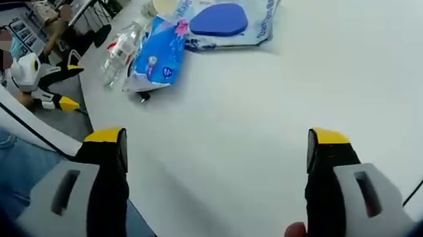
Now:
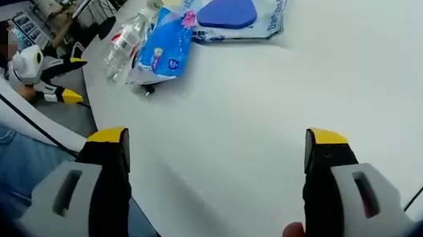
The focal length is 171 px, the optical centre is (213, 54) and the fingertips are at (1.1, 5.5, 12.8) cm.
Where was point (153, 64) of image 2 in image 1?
[148, 72]
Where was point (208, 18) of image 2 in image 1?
[201, 27]
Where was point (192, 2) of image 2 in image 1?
[185, 11]
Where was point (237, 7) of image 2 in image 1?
[229, 15]
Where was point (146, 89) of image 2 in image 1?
[141, 96]
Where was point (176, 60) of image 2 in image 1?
[170, 67]
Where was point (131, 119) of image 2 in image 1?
[128, 124]
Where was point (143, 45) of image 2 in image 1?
[138, 53]
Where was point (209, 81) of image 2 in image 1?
[202, 88]
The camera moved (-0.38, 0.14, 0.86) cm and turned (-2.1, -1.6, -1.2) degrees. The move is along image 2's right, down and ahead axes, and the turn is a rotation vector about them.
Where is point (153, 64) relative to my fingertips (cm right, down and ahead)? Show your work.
In image 1: (148, 72)
Lens distortion: small
With the camera's turn undone = (148, 72) rotated by (2.1, 1.6, 1.2) degrees = (153, 64)
Shift in x = 153 - 153 = 0 px, too small to triangulate
Depth by eye ≈ 23.4 cm
Right of the camera ≈ -8.6 cm
Down from the camera ≈ 1.4 cm
Offset = (right, down, depth) - fingertips = (-8.6, 1.4, 23.4) - (1.1, 5.5, 12.8) = (-9.7, -4.1, 10.6) cm
Would closing now pinch that exact spot? no
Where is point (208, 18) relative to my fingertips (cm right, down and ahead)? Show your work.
In image 1: (201, 27)
Lens distortion: small
With the camera's turn undone = (201, 27) rotated by (2.1, 1.6, 1.2) degrees = (206, 20)
Shift in x = 206 - 208 = -2 px, too small to triangulate
Depth by eye ≈ 28.1 cm
Right of the camera = (x - centre x) * depth / focal length = (208 - 213) * 28.1 / 171 = -0.8 cm
Down from the camera = (y - centre y) * depth / focal length = (18 - 54) * 28.1 / 171 = -5.9 cm
Offset = (right, down, depth) - fingertips = (-0.8, -5.9, 28.1) - (1.1, 5.5, 12.8) = (-1.9, -11.4, 15.3) cm
Would closing now pinch that exact spot? no
